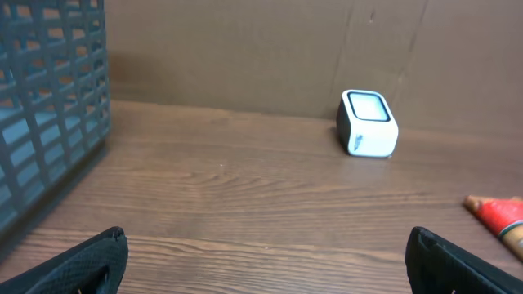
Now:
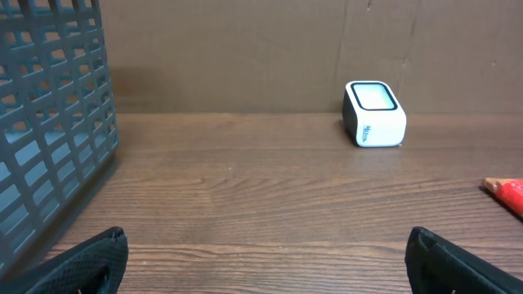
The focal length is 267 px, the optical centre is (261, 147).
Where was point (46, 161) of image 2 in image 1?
[34, 142]
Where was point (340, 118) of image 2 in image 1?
[333, 125]
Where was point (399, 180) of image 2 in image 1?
[386, 190]
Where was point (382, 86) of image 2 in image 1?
[377, 97]
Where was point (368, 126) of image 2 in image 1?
[361, 136]
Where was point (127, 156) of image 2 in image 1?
[117, 144]
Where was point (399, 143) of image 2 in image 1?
[389, 154]
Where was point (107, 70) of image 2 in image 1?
[105, 54]
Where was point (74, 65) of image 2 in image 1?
[72, 46]
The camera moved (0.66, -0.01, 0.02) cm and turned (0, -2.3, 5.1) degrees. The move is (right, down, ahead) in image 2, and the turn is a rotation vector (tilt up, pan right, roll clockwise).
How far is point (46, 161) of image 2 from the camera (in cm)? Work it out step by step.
Same point in image 1: (34, 142)
Lens distortion: small
Corrected for the turn = (34, 142) rotated by (0, 2.3, -5.1) degrees = (52, 161)
Parallax in x = 52 − 46 = 6 px, too small to triangulate
Estimated depth ≈ 25.6 cm
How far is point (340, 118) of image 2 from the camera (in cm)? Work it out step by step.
Same point in image 1: (333, 125)
Lens distortion: small
Corrected for the turn = (333, 125) rotated by (0, 2.3, -5.1) degrees = (342, 118)
Parallax in x = 342 − 340 = 2 px, too small to triangulate
Estimated depth ≈ 59.1 cm
